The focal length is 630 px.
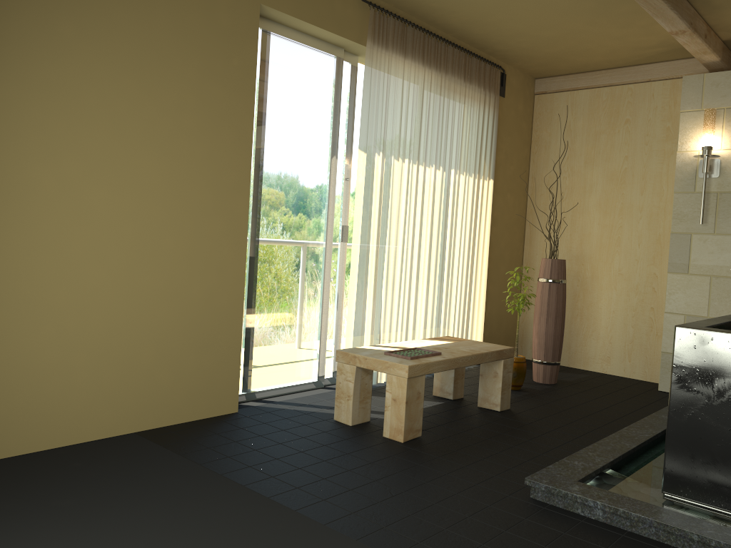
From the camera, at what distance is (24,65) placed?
266 centimetres

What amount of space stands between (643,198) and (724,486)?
3.31 metres

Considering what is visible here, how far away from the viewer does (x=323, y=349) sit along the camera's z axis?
434 centimetres

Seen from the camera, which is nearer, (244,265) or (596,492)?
(596,492)

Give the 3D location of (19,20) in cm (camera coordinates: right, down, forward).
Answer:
(-144, -101, 263)

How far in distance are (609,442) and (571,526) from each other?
0.96 metres

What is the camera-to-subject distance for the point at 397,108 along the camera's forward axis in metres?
4.44

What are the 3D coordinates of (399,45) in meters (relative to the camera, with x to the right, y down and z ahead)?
(0.24, -1.52, 4.40)

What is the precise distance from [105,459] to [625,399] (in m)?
3.49

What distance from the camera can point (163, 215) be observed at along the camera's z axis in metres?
3.19

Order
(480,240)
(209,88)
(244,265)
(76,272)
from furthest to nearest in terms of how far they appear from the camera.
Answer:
(480,240) > (244,265) > (209,88) > (76,272)

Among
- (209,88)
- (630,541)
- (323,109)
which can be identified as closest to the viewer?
(630,541)

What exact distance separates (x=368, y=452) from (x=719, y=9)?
11.8 ft

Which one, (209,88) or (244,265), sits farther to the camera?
(244,265)

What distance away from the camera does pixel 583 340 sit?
565cm

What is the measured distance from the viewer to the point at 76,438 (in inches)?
115

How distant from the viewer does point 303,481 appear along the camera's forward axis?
2.65 metres

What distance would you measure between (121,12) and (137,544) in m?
2.30

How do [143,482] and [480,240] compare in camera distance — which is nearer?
[143,482]

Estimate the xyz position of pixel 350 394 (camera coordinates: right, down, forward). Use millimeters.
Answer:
(-85, 716, 3487)

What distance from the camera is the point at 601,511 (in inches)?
95.7

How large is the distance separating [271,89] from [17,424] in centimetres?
229

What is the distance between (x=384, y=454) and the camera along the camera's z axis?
306cm
